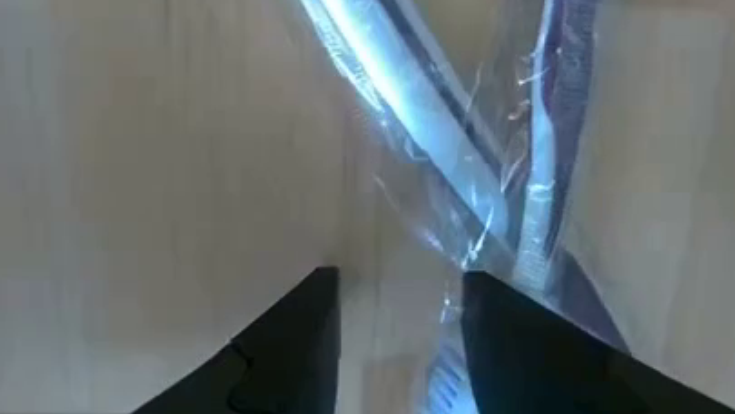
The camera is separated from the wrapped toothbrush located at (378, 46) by 9.5 cm.
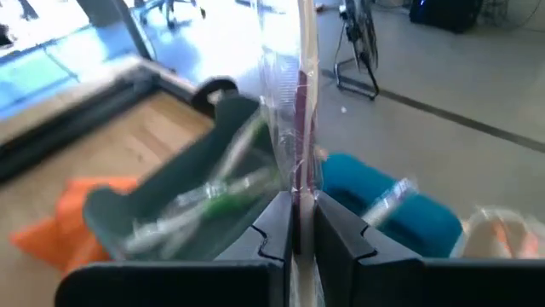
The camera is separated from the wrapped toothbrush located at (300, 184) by 9.4 cm.
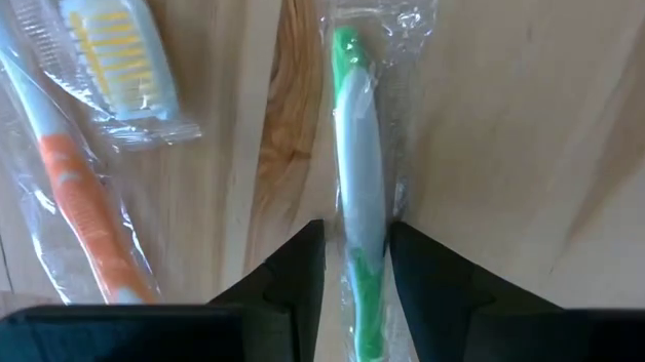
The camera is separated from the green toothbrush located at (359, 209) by 9.5 cm.
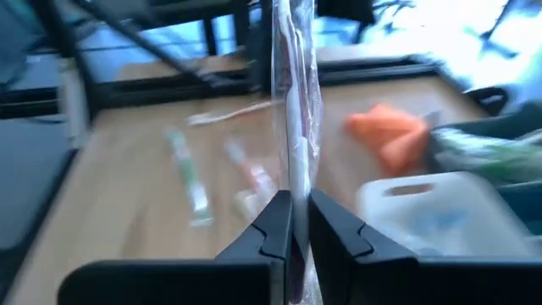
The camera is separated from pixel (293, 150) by 11.4 cm.
